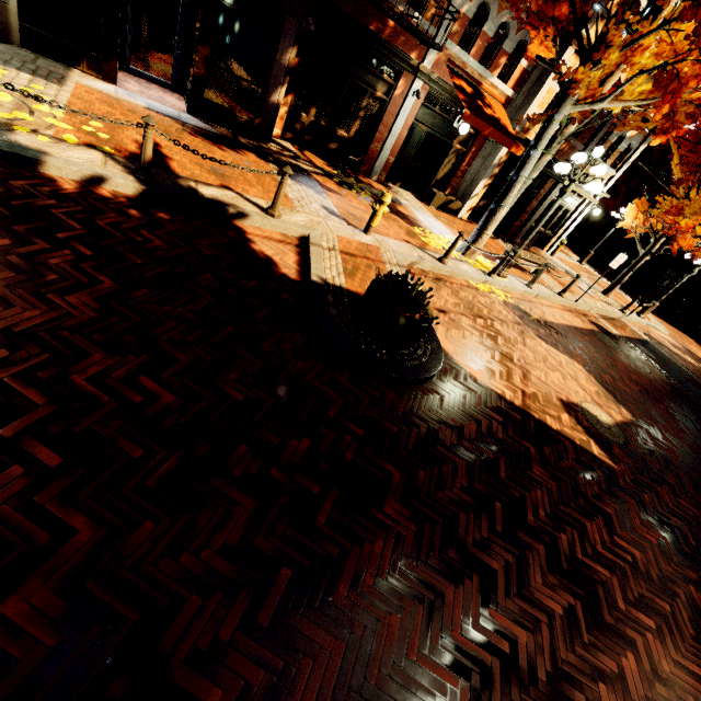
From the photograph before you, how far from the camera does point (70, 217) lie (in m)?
4.11

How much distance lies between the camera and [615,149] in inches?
592

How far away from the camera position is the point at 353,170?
12.1 metres

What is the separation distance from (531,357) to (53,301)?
25.3ft

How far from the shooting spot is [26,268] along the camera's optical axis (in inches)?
130

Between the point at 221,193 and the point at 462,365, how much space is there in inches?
198

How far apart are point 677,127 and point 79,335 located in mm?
11163

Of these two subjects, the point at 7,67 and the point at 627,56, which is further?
the point at 627,56

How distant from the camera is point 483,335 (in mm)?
7016

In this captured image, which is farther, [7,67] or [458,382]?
[7,67]

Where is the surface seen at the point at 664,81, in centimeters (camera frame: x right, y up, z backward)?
(569, 488, -636)

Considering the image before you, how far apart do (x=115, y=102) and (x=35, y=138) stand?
3109mm

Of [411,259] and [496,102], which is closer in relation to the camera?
[411,259]

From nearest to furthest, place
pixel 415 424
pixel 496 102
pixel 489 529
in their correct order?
pixel 489 529
pixel 415 424
pixel 496 102

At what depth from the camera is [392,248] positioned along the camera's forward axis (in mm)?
7961

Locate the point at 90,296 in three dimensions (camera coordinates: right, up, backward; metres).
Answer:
(-2.53, 0.53, -3.41)

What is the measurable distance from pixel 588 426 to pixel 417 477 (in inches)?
171

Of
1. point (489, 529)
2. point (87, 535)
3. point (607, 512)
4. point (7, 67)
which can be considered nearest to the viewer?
point (87, 535)

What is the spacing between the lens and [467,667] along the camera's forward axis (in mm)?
2518

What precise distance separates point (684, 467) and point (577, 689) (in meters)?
6.11

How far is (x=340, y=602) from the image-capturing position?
2453 millimetres

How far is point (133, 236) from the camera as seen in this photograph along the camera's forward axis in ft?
14.3

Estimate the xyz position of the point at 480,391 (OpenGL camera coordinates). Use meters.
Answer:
(1.99, -0.63, -5.39)
